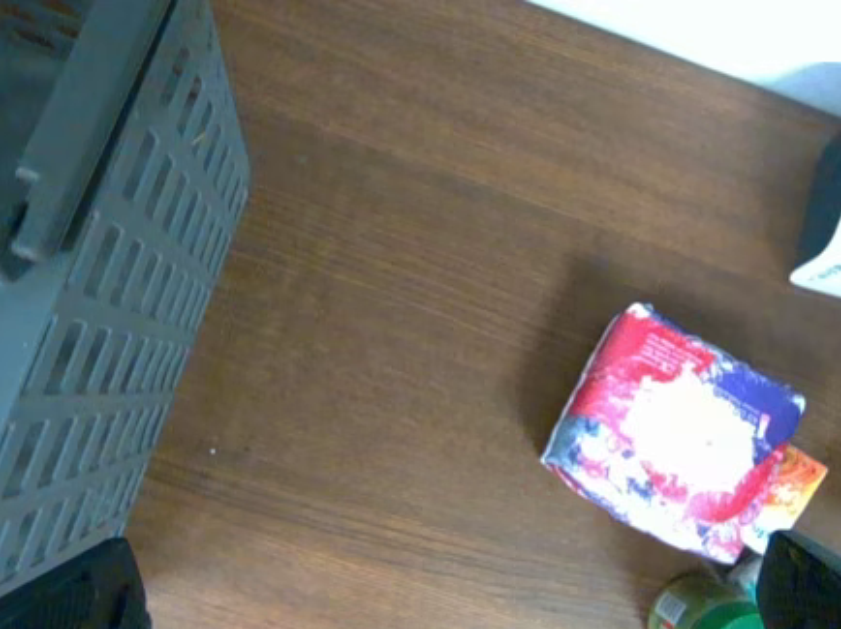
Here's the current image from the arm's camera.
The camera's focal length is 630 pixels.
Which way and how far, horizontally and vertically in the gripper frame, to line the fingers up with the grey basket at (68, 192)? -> left by 4.1 in; up by 1.4 in
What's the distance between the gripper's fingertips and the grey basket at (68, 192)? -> 5.8 in
